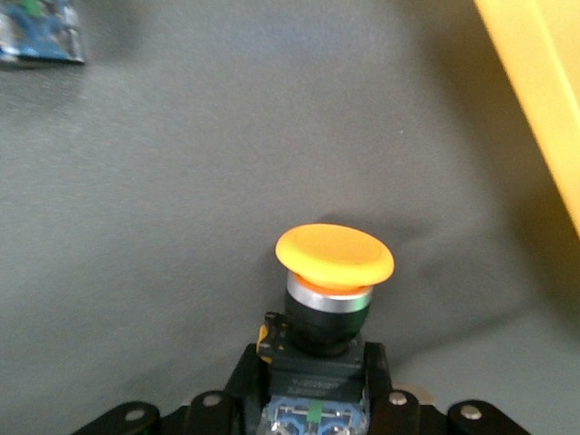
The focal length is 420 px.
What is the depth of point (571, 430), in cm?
20.3
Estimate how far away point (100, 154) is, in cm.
14.6
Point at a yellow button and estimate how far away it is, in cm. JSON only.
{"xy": [338, 257], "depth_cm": 13.0}
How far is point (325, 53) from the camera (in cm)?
14.1
